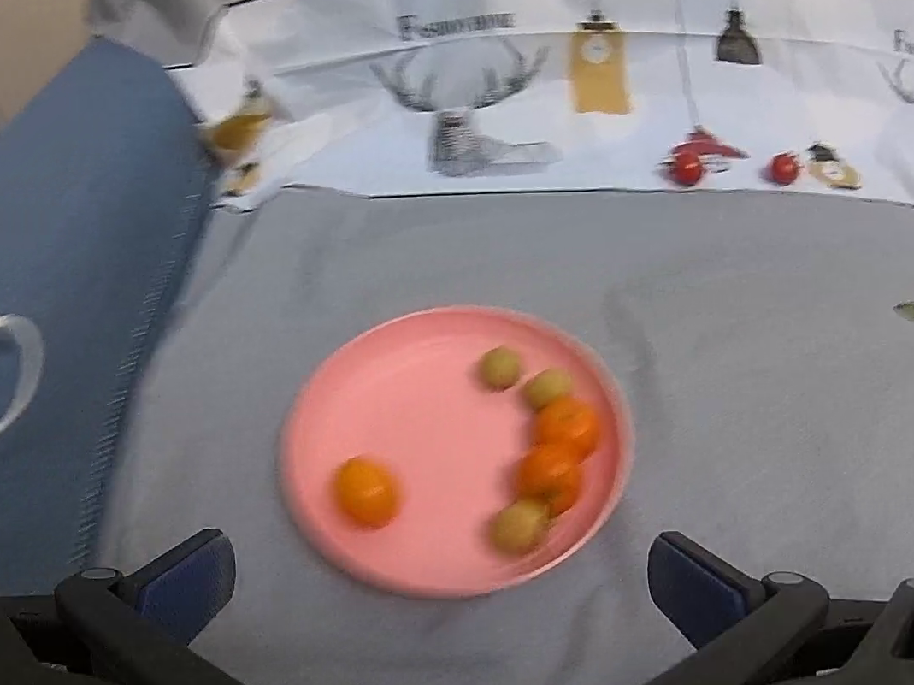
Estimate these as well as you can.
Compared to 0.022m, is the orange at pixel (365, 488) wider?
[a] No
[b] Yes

b

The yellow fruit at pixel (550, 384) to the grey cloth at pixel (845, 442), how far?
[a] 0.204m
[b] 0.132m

a

